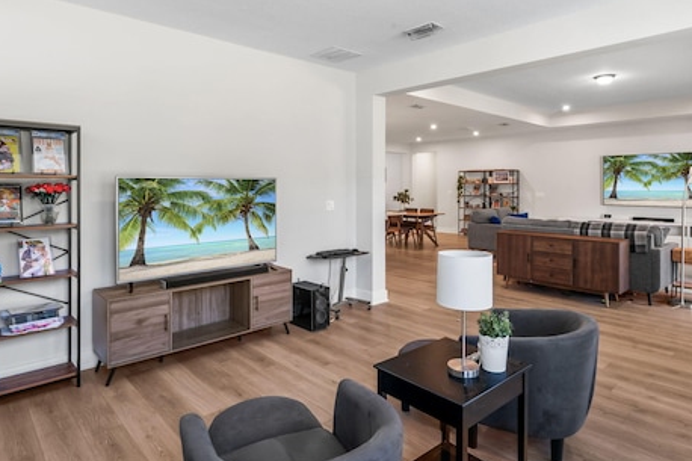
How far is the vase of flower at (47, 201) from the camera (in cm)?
305.1
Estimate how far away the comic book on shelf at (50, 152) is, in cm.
304.4
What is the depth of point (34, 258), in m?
3.02
